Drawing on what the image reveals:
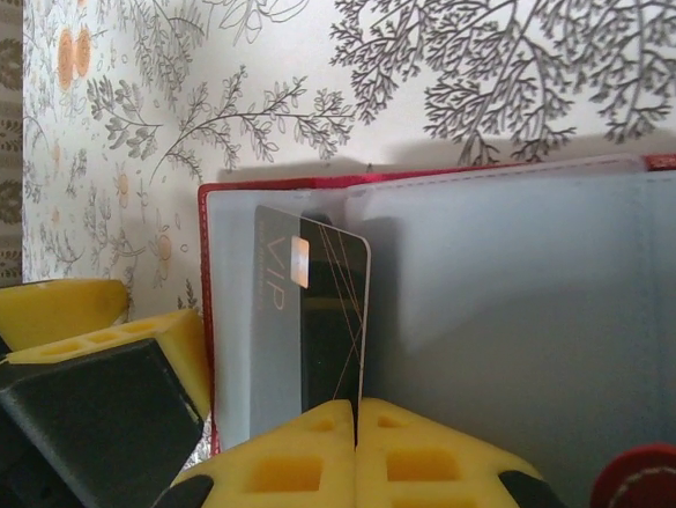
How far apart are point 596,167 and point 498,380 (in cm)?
4.1

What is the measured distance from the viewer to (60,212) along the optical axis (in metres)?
0.332

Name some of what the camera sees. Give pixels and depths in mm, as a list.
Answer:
- black housing (80,434): 122 mm
- card holder (507,274): 81 mm

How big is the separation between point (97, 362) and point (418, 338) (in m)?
0.089

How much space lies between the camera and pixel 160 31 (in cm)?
19.3

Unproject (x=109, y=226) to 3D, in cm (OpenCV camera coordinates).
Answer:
(-12.8, -1.6, 25.4)

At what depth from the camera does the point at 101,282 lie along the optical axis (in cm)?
22.6

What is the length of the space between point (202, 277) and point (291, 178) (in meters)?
0.064

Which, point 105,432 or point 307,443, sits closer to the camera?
point 307,443

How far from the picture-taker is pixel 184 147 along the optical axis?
0.181m

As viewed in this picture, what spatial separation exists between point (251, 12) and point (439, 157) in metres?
0.089

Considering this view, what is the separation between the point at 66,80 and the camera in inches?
11.95

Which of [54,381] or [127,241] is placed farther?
[127,241]

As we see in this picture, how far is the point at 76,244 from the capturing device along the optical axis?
0.993ft

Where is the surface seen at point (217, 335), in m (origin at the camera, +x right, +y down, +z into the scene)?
(-0.043, 0.029, 0.164)

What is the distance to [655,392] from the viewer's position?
0.216ft

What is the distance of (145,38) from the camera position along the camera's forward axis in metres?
0.204
